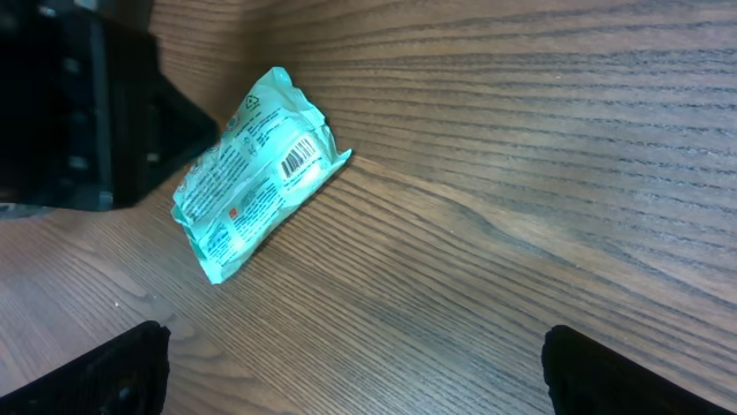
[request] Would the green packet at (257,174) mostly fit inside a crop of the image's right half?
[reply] no
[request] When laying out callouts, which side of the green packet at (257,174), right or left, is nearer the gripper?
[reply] right
